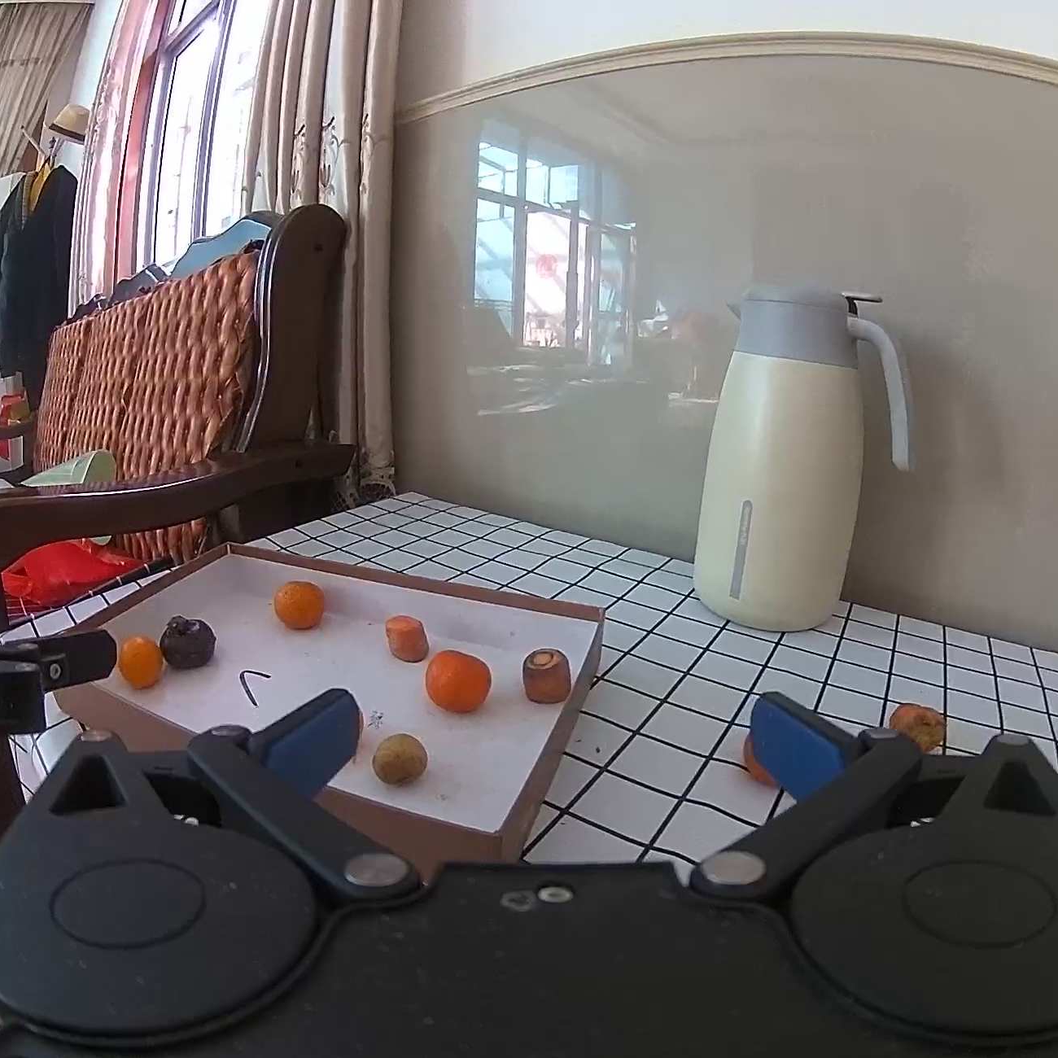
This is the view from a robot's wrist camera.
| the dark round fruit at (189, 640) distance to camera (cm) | 36 |
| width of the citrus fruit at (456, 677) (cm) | 4 |
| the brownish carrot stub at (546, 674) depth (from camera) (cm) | 36 |
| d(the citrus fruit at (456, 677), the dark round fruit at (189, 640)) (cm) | 20 |
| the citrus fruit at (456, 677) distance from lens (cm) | 35 |
